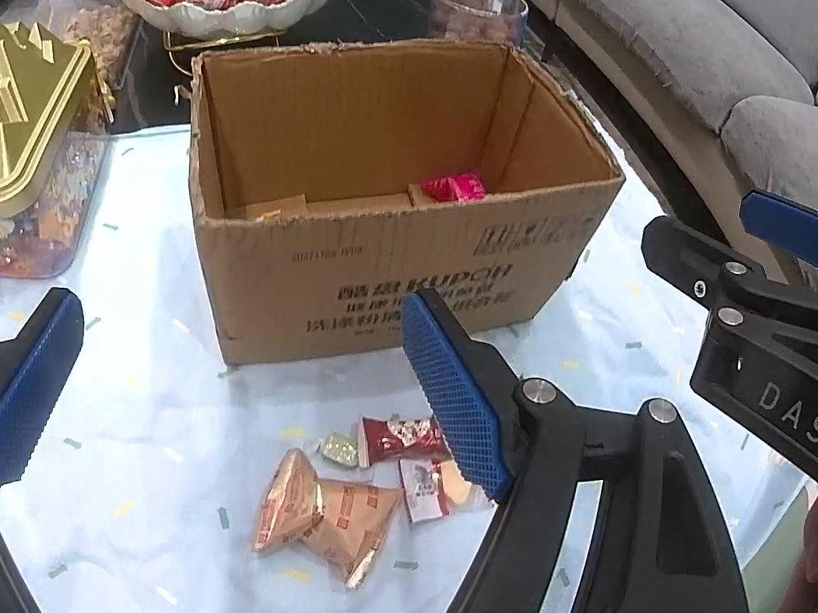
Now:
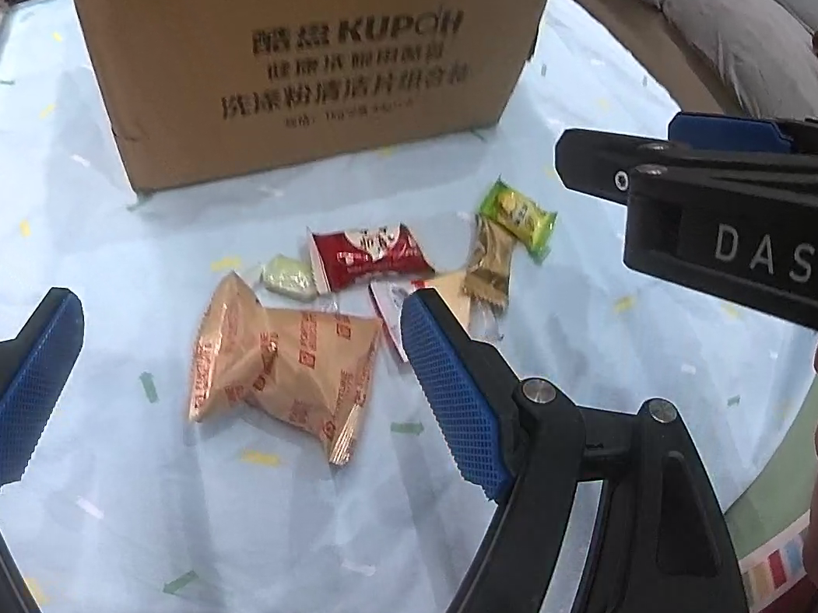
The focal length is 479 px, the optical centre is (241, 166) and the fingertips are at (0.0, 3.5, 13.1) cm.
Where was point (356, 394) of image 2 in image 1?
[373, 543]
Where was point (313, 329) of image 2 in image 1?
[350, 500]
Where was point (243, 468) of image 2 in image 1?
[285, 581]
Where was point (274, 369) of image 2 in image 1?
[319, 526]
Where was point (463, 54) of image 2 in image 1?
[509, 286]
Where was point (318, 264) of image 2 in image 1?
[363, 443]
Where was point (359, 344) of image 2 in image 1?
[382, 510]
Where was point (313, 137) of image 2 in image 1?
[375, 339]
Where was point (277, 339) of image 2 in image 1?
[324, 509]
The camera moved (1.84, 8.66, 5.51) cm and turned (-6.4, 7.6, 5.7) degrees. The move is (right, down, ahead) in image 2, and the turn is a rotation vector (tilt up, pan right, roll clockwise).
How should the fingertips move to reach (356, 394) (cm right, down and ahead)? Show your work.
Same point in image 1: (373, 543)
Lens distortion: too large to triangulate
Depth by eye ≈ 17.2 cm
Right of the camera ≈ 4.6 cm
Down from the camera ≈ 9.1 cm
Offset = (right, down, depth) − fingertips = (4.6, 9.1, 17.2) − (0.0, 3.5, 13.1) = (4.6, 5.6, 4.1) cm
Would closing now pinch that exact spot? no
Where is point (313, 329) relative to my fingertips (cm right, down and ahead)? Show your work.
Same point in image 1: (350, 500)
Lens distortion: too large to triangulate
Depth by eye ≈ 17.7 cm
Right of the camera ≈ 2.8 cm
Down from the camera ≈ 6.3 cm
Offset = (right, down, depth) − fingertips = (2.8, 6.3, 17.7) − (0.0, 3.5, 13.1) = (2.8, 2.8, 4.6) cm
Would closing now pinch that exact spot? no
